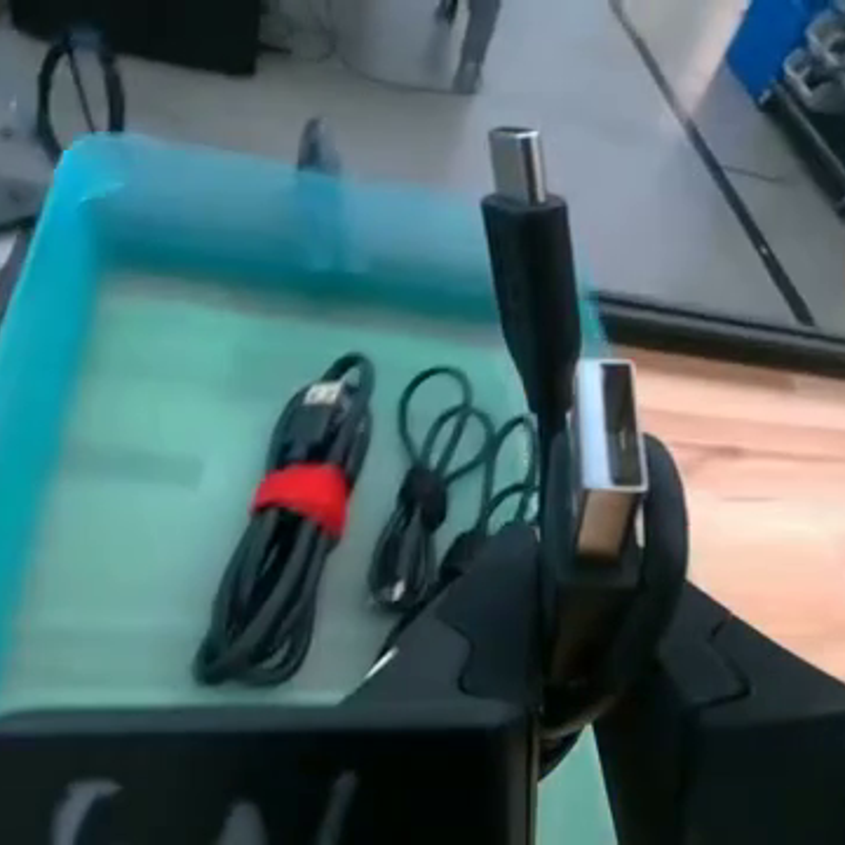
silver plug pixel: (609,458)
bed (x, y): bed not found
